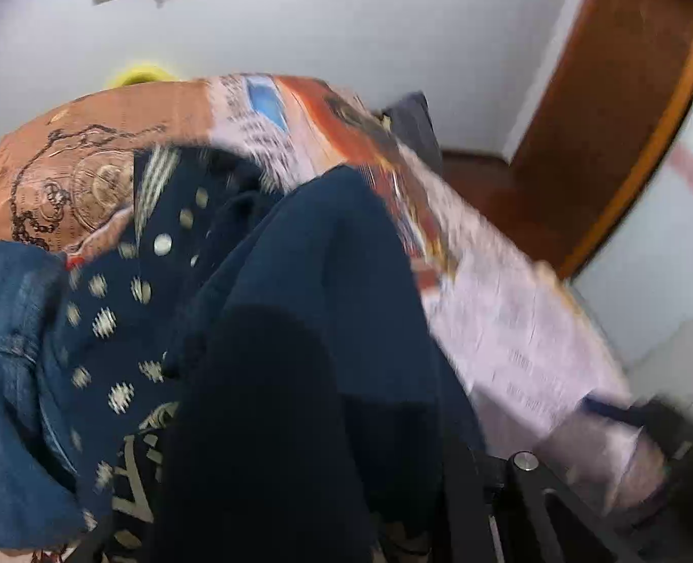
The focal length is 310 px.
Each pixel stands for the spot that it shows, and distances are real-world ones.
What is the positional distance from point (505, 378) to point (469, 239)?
0.629ft

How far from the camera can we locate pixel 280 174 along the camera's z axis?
1.037 feet

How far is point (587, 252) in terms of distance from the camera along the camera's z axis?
0.887 meters

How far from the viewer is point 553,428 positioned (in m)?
0.176

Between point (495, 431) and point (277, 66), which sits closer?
point (495, 431)

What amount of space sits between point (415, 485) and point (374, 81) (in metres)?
1.439

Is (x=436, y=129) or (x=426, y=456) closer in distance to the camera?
(x=426, y=456)

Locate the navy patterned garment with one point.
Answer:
[272, 377]

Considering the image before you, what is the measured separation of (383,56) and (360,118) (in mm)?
889

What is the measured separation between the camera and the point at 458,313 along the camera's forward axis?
0.236 m

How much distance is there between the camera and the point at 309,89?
46.6 centimetres

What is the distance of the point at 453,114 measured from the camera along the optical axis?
4.694 ft

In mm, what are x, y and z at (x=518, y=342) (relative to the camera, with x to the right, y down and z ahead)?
(144, 50, 229)

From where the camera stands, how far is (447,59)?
1.150 metres

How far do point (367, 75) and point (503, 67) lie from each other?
0.815 m

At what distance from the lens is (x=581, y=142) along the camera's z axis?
4.054ft

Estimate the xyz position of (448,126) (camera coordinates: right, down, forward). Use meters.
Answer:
(0.548, -0.853, 1.497)

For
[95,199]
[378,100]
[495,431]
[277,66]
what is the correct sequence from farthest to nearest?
[378,100]
[277,66]
[95,199]
[495,431]
